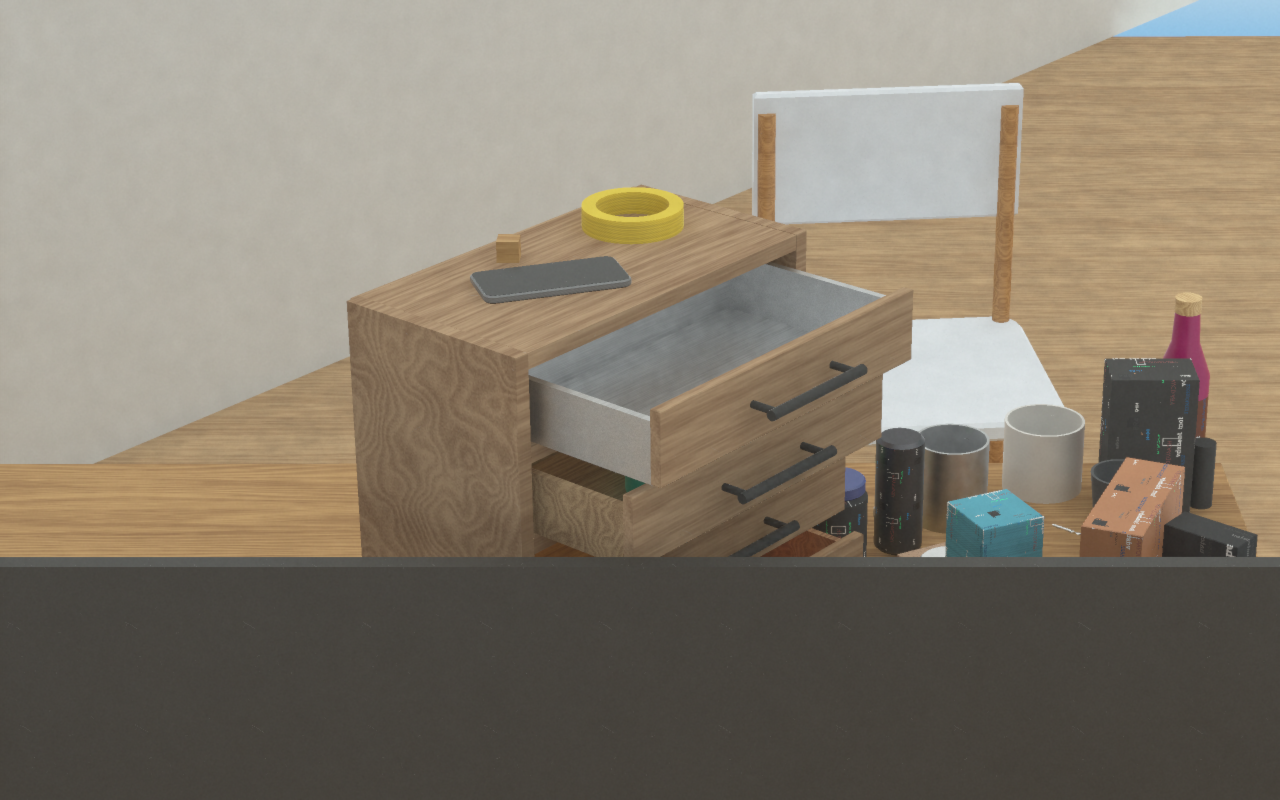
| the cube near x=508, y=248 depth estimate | 2.8 m |
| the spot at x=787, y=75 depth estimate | 6.4 m |
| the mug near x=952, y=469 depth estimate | 3.1 m |
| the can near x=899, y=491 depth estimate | 3.0 m |
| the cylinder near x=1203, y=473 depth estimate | 3.1 m |
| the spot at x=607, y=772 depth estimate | 2.6 m |
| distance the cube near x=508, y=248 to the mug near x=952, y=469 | 0.6 m |
